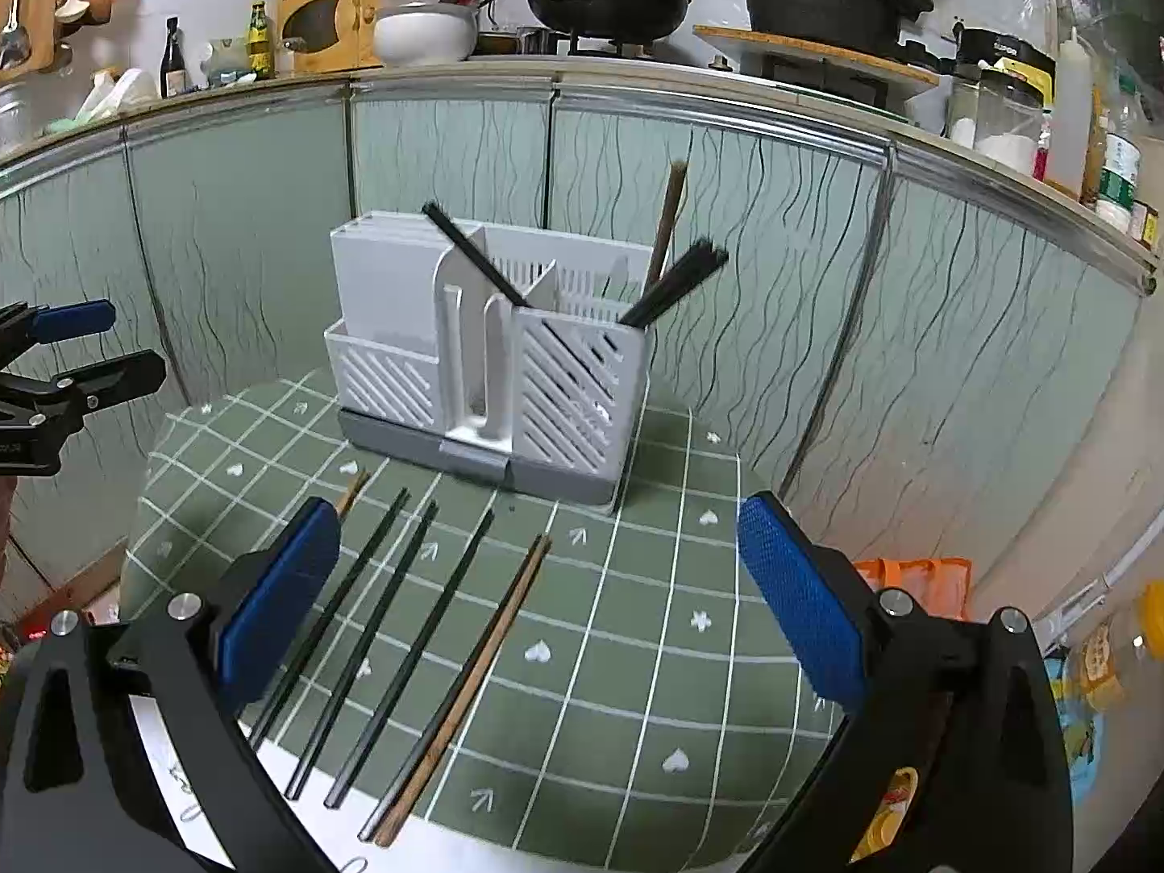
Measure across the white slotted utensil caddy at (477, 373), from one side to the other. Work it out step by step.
True span ≈ 18.7 cm
Opposite edges: (462, 472), (502, 225)
Span in pixels = √((502 − 462)² + (472 − 225)²) = 250 px
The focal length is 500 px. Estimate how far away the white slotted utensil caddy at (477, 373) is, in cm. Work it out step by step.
Distance = focal length × true span ÷ span in pixels = 500 × 18.7 ÷ 250 = 37.4 cm
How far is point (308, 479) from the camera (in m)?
0.375
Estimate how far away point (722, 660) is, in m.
0.260
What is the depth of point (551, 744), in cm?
21.7
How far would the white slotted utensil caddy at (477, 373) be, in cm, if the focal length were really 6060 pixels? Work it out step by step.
Distance = focal length × true span ÷ span in pixels = 6060 × 18.7 ÷ 250 = 453.3 cm
